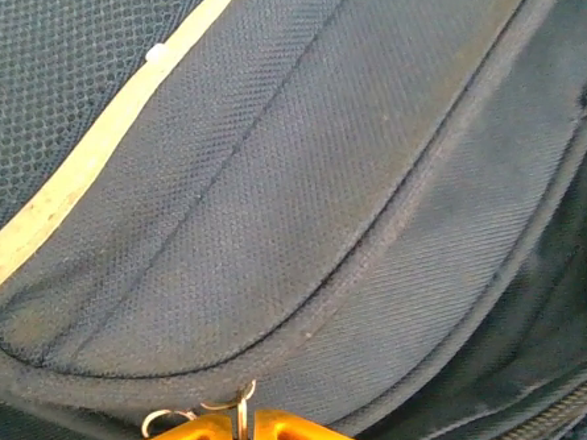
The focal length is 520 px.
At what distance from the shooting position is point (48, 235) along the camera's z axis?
85 millimetres

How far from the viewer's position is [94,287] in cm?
8.7

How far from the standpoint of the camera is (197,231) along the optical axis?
0.10m

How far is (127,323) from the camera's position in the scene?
0.284 ft

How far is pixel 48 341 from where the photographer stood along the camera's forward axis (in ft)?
0.27

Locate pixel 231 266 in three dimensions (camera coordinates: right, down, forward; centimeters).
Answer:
(-1.2, 0.9, 9.5)

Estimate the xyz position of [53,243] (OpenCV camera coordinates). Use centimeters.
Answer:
(-4.1, 0.4, 8.5)

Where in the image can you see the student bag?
[321, 160]

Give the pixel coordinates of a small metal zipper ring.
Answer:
(243, 398)

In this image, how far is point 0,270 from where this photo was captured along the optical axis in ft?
0.27

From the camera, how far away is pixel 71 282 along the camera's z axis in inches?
3.36

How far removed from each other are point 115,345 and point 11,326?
18mm

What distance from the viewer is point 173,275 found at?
0.301 ft
